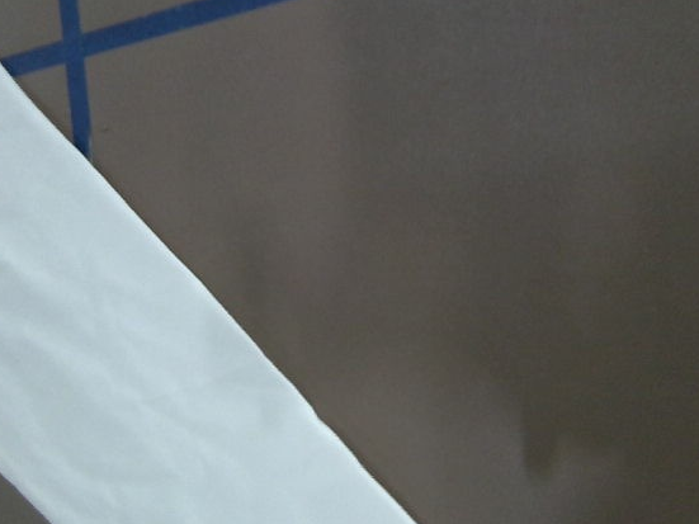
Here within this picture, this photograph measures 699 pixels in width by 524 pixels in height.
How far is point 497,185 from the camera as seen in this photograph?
208 mm

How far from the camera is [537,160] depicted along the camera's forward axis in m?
0.203

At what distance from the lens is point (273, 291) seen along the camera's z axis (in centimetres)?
23.2

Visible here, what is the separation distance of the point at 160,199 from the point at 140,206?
0.010 meters

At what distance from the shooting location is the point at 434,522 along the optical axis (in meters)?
0.214

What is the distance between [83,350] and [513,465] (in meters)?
0.183

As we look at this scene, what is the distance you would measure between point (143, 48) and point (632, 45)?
0.607ft

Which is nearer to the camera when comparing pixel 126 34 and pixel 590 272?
pixel 590 272

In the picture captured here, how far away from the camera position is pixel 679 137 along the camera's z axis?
0.189 metres

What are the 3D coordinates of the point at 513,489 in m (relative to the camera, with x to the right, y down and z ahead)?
(0.057, 0.080, 0.207)

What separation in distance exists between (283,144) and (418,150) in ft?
0.173

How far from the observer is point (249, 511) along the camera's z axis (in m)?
0.231

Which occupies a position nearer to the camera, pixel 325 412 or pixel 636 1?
pixel 636 1

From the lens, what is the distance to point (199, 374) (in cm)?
23.7

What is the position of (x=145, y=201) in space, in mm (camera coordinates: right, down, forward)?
(-87, -26, 246)

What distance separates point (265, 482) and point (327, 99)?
0.151 m

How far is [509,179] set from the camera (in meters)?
0.207

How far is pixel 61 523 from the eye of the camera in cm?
25.8

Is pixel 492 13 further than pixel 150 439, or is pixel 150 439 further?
pixel 150 439

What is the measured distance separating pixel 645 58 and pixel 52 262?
0.245 meters

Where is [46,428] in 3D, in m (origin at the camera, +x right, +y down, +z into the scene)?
(-0.137, 0.075, 0.259)
